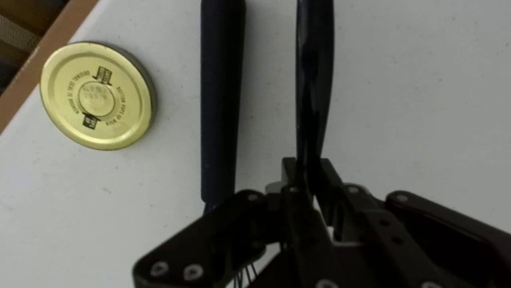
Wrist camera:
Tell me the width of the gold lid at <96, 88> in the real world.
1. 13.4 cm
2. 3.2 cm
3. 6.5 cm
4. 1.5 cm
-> 3. 6.5 cm
